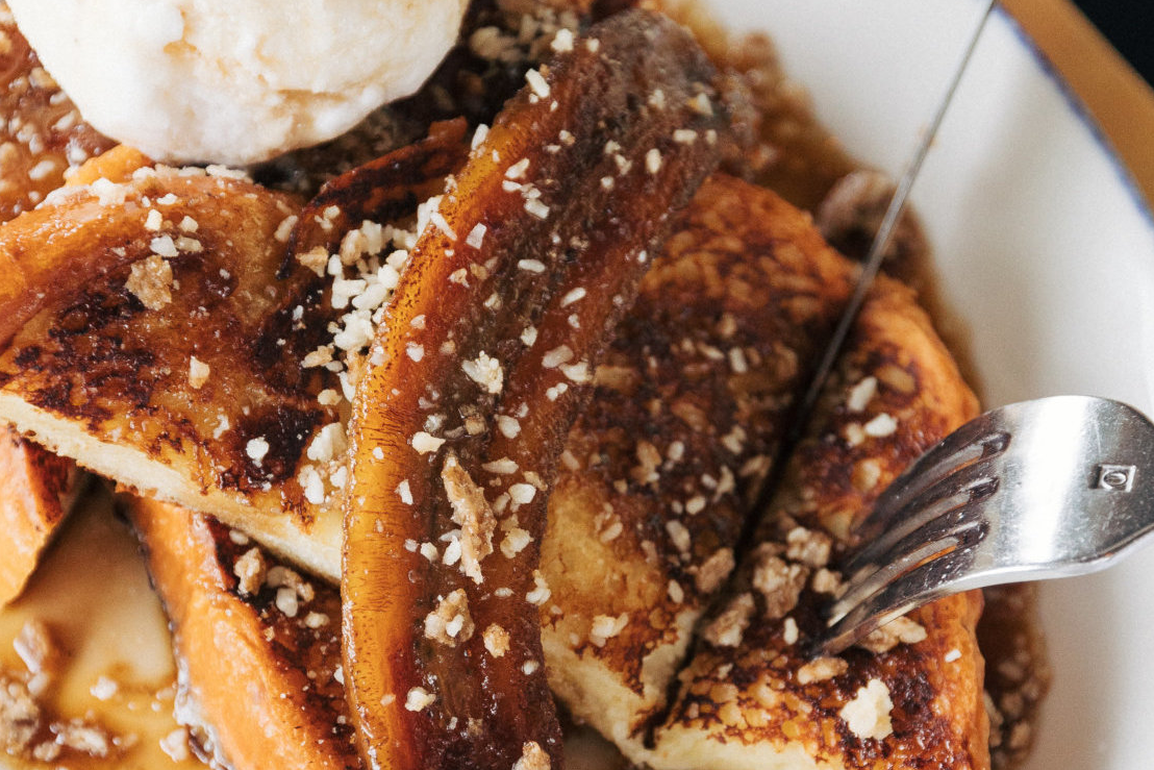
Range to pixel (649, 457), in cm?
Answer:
roughly 39.0 cm
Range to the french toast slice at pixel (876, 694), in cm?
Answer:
roughly 37.8 cm
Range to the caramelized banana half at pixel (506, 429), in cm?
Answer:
roughly 35.7 cm
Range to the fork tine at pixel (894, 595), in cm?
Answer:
roughly 37.4 cm
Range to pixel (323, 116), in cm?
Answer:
roughly 37.3 cm
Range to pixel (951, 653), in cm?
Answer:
roughly 38.3 cm
